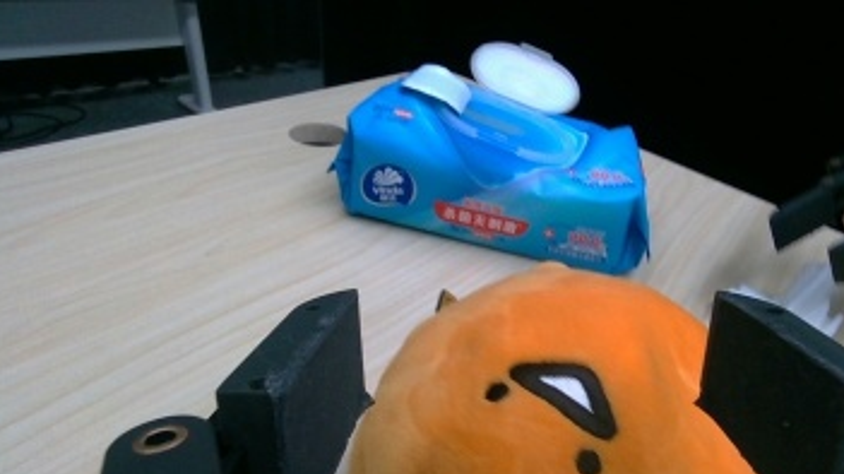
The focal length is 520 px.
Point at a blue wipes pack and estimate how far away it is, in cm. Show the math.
Pixel: (467, 162)
Endpoints: (355, 109), (642, 179)
Size in pixels = √((642 − 355)² + (179 − 109)²) = 295 px
True size ≈ 18.6 cm
Depth = focal length × true size / size in pixels = 520 × 18.6 / 295 = 32.8 cm
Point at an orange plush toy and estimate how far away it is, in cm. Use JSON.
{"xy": [547, 463], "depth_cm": 11.3}
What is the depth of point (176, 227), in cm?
31.5
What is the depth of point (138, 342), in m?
0.243
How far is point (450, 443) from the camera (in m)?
0.118
